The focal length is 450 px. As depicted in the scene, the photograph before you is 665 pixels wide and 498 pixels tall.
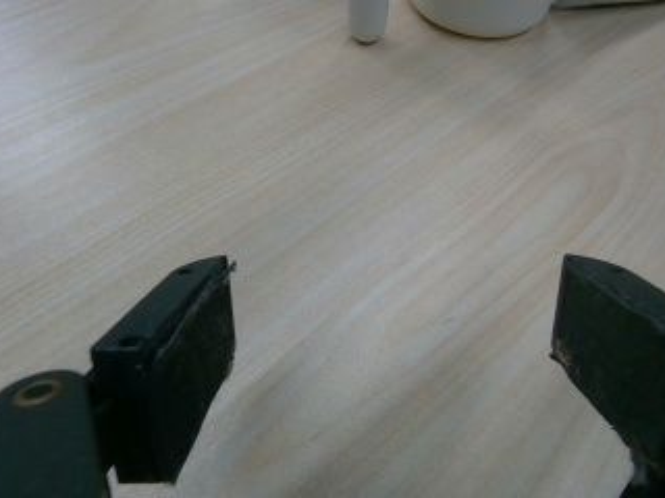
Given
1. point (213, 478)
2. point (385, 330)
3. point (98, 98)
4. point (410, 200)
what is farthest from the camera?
point (98, 98)

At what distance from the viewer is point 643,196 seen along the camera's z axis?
159 millimetres

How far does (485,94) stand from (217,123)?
112 mm

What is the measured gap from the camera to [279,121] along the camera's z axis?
0.178 metres

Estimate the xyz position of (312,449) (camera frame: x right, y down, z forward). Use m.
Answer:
(-0.005, 0.050, 0.113)

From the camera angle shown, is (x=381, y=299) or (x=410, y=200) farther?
(x=410, y=200)

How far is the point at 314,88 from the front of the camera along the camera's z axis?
19.0cm

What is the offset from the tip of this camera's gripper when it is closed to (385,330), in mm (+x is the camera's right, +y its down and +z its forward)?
(-1, 16, 18)

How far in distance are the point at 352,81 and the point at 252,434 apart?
0.144m

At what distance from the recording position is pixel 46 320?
5.21 inches

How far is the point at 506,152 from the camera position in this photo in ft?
0.558

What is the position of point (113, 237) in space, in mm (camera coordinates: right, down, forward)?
(-70, -4, 148)

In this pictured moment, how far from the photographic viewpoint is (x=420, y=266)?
0.467ft

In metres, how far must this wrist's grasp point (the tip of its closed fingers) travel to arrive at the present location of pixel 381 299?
0.025

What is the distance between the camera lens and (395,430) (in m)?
0.115

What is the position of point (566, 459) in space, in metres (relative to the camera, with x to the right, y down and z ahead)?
(0.060, 0.054, 0.111)

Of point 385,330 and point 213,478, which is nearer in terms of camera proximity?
point 213,478

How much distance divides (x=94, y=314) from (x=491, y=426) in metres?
0.115

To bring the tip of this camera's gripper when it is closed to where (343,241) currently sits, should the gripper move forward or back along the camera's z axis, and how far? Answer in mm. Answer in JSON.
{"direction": "forward", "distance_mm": 35}

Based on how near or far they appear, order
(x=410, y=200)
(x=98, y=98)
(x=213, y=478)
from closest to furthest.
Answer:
(x=213, y=478) → (x=410, y=200) → (x=98, y=98)

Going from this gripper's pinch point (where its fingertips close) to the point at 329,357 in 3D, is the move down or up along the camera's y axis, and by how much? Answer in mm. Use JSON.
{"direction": "down", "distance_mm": 23}

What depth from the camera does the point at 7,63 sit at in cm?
19.6

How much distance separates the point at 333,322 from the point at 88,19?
0.623ft

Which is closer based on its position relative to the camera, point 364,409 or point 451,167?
point 364,409

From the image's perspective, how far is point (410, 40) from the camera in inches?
8.23

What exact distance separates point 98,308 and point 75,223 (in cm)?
3.4

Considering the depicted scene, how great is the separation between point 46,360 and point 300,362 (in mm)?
68
